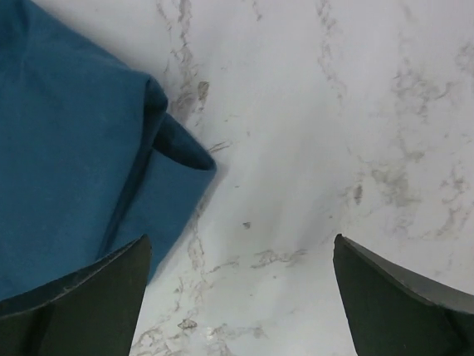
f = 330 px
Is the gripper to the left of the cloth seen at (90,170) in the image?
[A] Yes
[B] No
[B]
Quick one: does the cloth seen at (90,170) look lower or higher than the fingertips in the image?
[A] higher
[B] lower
[A]
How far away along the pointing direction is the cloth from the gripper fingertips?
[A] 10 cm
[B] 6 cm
[B]
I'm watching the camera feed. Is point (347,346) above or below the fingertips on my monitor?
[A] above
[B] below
[B]
